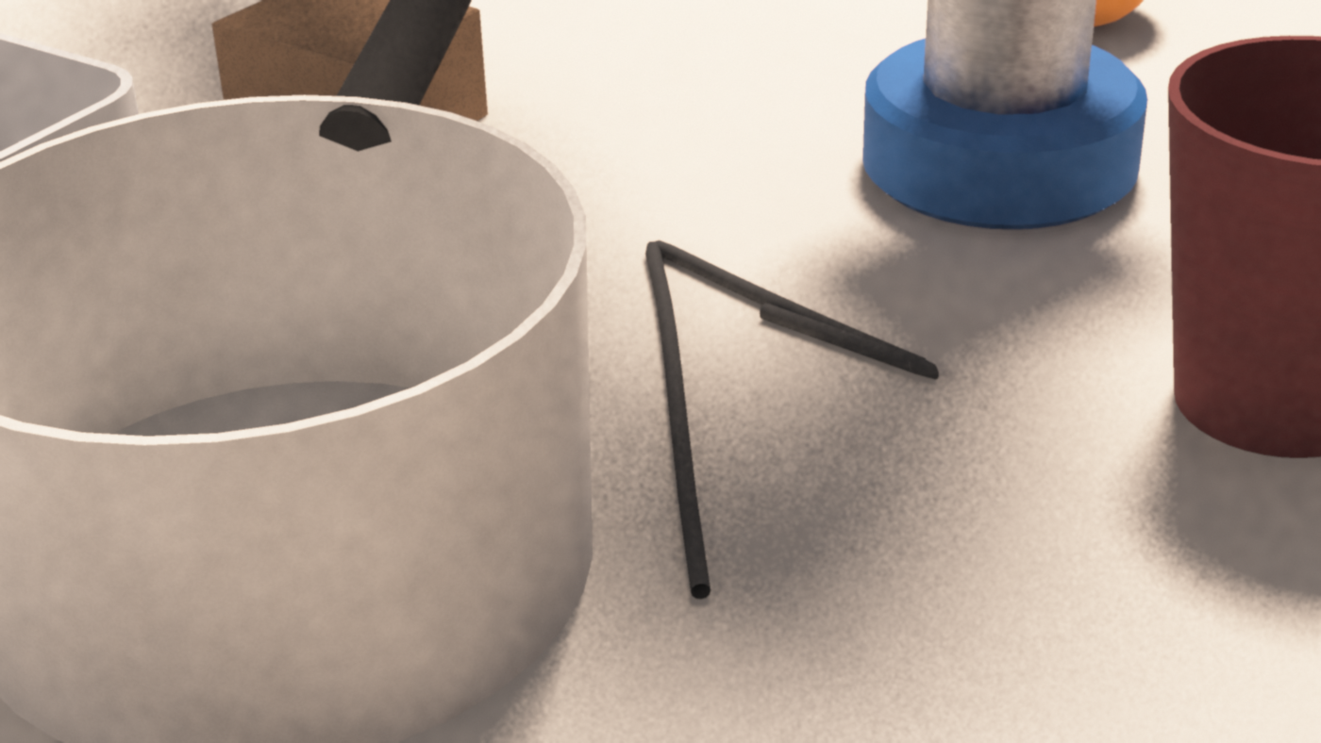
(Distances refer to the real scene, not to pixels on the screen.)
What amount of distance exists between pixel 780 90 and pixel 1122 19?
0.515 feet

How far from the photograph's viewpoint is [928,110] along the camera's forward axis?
676mm

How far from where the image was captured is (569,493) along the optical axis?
49.1 cm

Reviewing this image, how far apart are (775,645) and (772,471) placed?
7.4 cm

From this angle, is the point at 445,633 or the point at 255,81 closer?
the point at 445,633

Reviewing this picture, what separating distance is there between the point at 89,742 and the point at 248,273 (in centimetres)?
15.9

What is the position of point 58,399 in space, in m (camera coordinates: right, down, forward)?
(-0.168, 0.008, 0.559)

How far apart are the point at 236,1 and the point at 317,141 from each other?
1.093 ft

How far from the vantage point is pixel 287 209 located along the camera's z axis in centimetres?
56.9

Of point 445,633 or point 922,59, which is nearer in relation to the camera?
point 445,633

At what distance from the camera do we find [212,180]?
56.1 cm

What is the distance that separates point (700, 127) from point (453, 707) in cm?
32.7

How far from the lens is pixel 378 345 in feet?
1.937

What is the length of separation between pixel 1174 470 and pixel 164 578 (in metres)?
0.281

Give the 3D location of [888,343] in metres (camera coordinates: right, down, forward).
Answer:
(0.069, -0.008, 0.607)

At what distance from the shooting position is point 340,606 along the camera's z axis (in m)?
0.444

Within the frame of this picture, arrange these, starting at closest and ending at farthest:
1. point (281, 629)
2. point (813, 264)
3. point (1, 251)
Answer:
1. point (281, 629)
2. point (1, 251)
3. point (813, 264)

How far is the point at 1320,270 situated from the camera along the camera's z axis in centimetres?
51.9

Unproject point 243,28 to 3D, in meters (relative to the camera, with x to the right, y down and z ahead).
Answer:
(-0.151, -0.125, 0.726)

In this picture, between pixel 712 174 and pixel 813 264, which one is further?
pixel 712 174

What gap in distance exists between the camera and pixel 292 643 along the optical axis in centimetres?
44.6

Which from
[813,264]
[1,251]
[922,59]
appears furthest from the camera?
[922,59]

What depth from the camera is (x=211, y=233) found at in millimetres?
569
